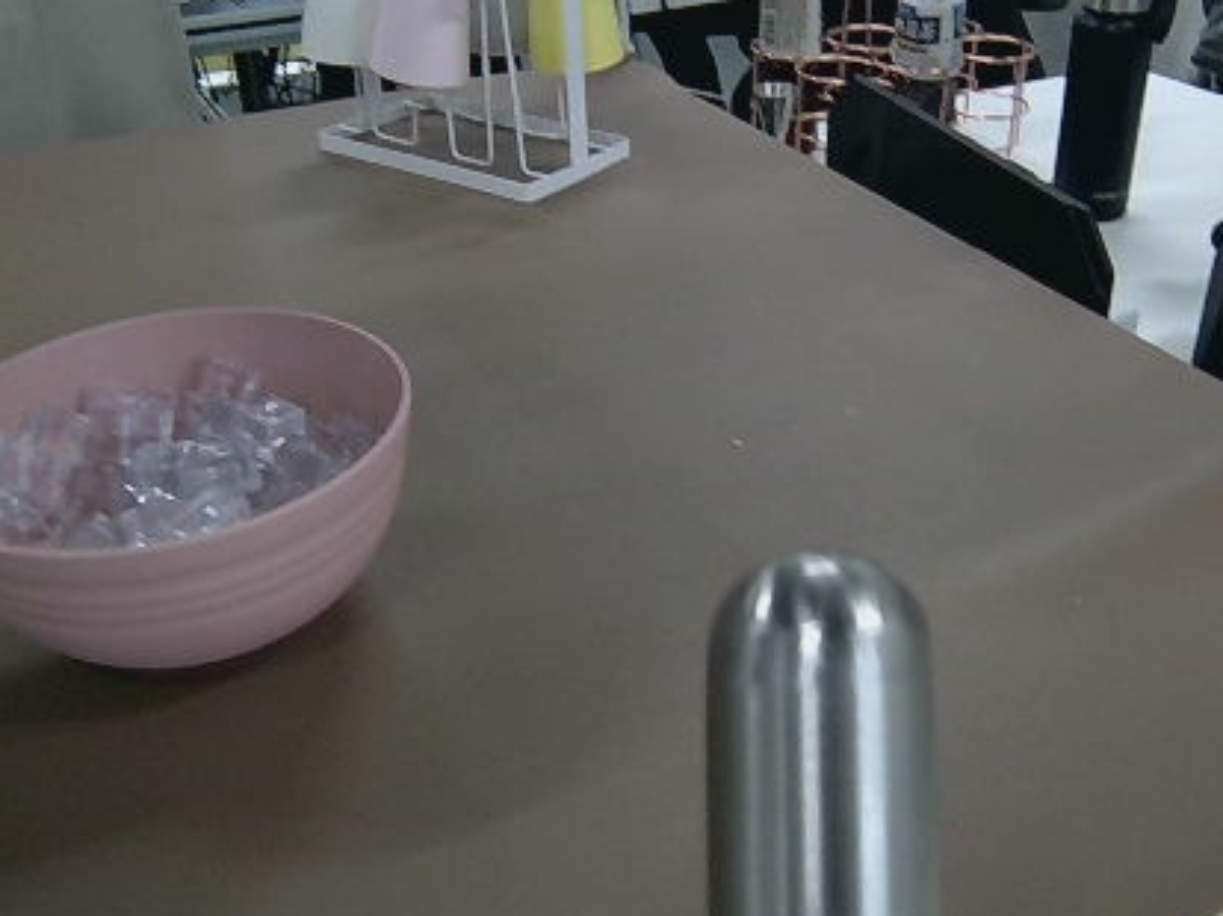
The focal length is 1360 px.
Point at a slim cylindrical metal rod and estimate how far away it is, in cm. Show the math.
Location: (825, 870)
Edges: (710, 837), (934, 837)
Size in pixels = 934 - 710 = 224 px
Actual size ~ 2.1 cm
Depth = focal length * actual size / size in pixels = 1360 * 2.1 / 224 = 12.8 cm
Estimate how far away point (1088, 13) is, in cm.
119.6
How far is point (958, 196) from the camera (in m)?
1.019
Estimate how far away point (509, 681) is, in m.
0.565
